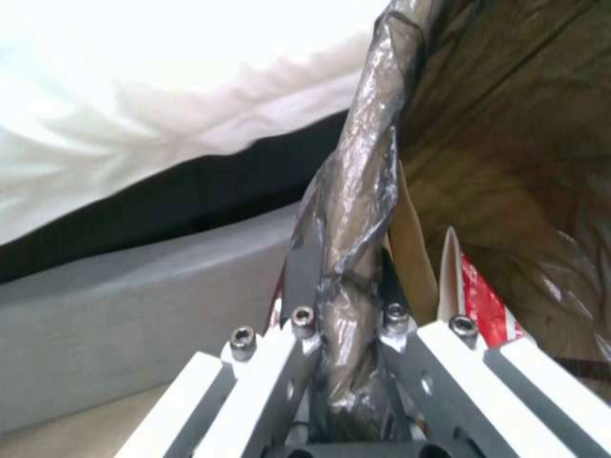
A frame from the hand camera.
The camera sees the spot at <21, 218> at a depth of 11.9 in.
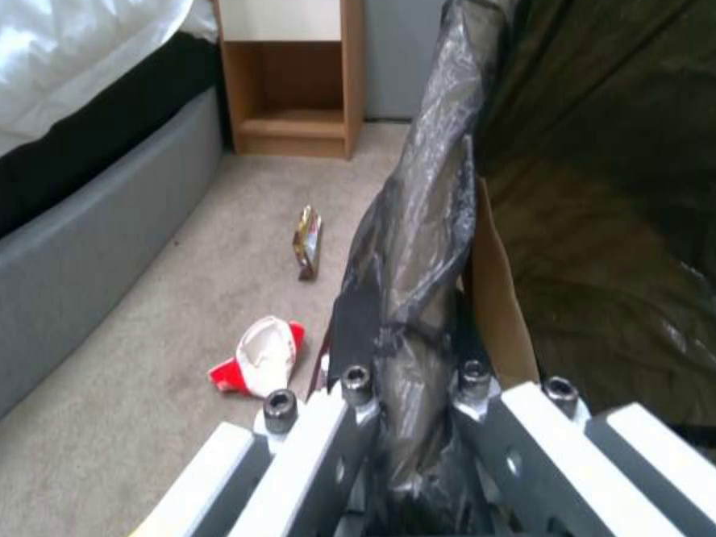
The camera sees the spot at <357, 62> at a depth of 52.5 in.
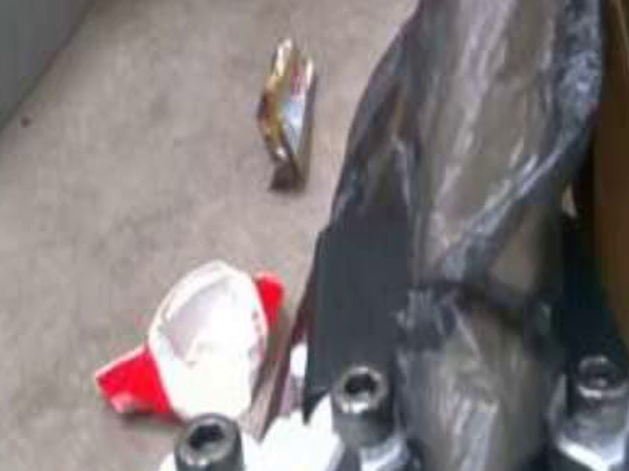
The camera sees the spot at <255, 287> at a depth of 25.7 in.
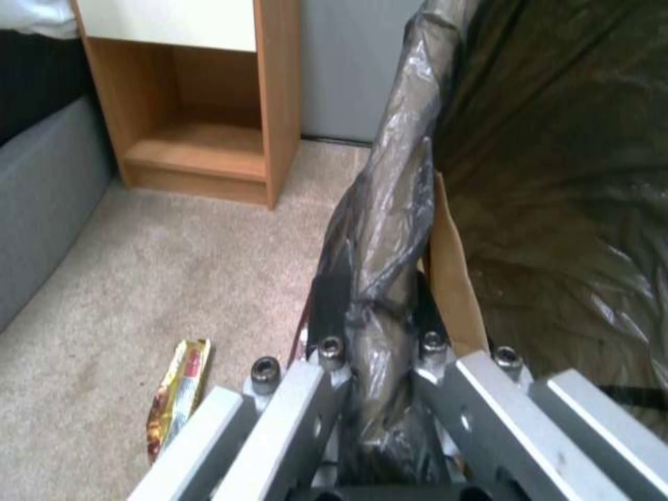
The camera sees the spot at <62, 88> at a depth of 26.0 in.
